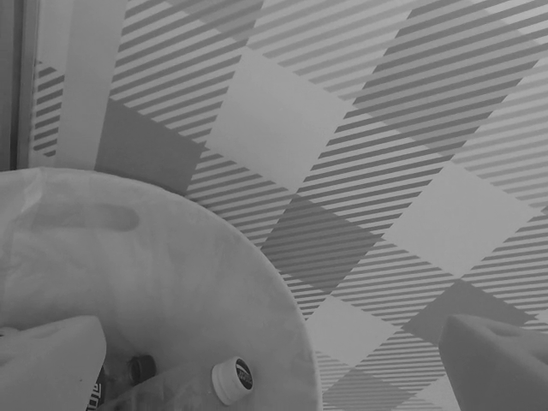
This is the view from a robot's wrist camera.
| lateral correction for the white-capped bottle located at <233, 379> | left |
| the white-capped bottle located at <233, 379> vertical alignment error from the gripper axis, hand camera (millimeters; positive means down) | 162 |
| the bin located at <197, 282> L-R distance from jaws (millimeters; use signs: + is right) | -68 |
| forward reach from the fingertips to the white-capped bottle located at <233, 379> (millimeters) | 107 |
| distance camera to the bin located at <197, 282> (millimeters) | 316 |
